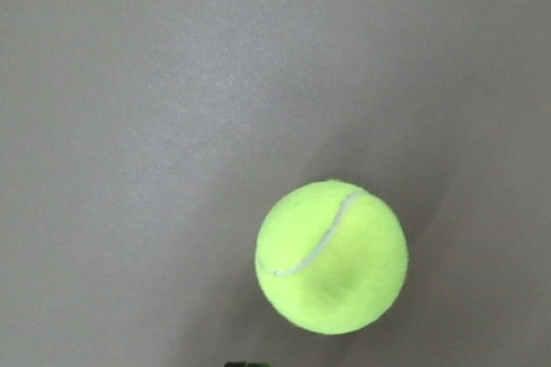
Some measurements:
Prompt: What is the distance between the camera and the tennis ball located at (332,254) (cm)? Format: JSON
Response: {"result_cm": 19}

Prompt: The tennis ball located at (332,254) — how wide is it in reality (cm)? Format: JSON
Response: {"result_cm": 6}

